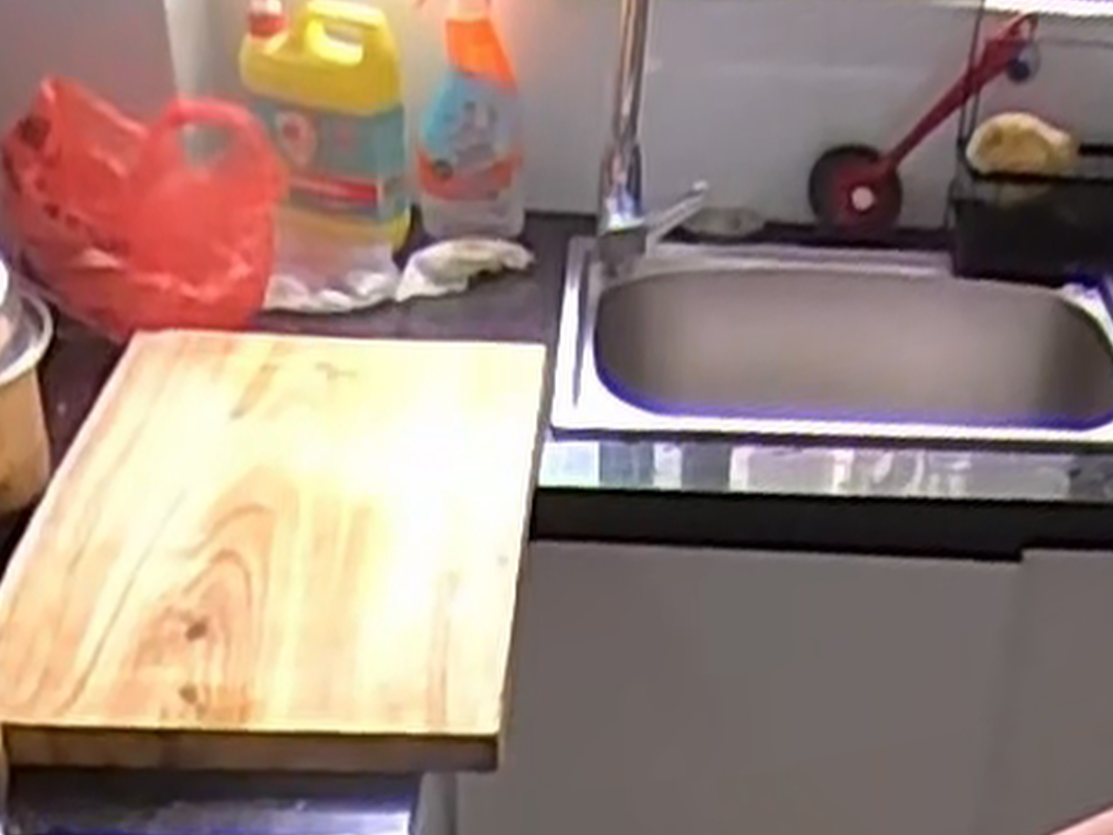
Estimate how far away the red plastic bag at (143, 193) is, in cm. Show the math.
Edges: (4, 203), (280, 203)
Physical span: about 22.6 cm
Span in the image = 280 - 4 = 276 px
Focal length: about 1790 px
Distance = focal length * physical span / span in the image = 1790 * 22.6 / 276 = 146.6 cm
